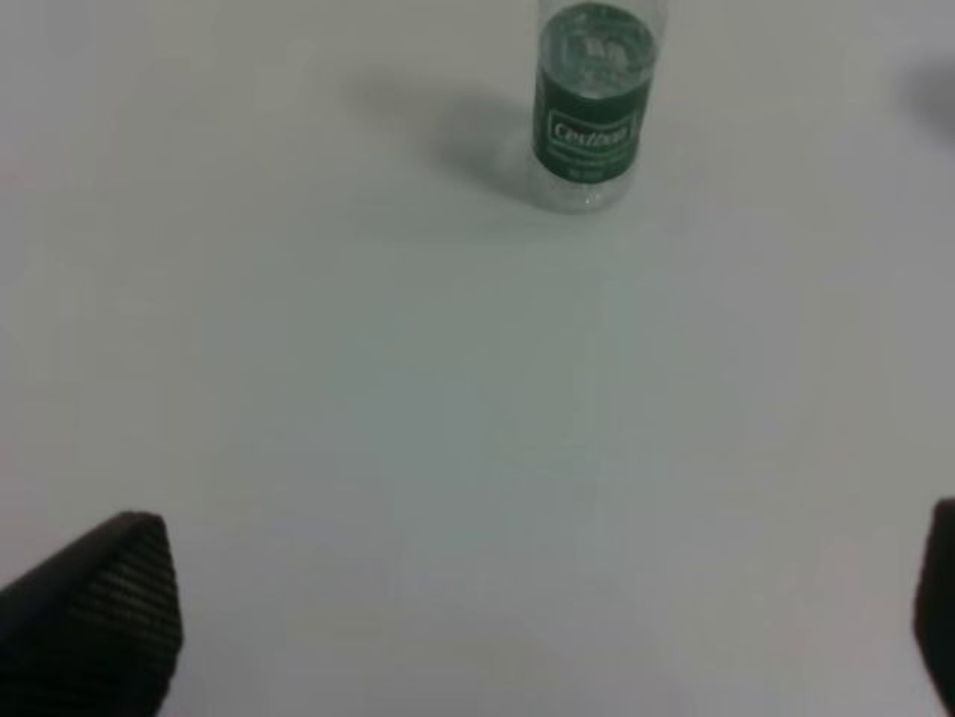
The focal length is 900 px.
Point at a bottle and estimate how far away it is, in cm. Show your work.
Location: (599, 48)
Edges: (536, 102), (645, 108)
Apparent size = √((645 - 536)² + (108 - 102)²) = 109 px
True size ≈ 4.9 cm
Depth = focal length · true size / apparent size = 900 · 4.9 / 109 = 40.5 cm
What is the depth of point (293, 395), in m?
0.40
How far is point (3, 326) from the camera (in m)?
0.42
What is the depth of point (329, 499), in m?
0.38
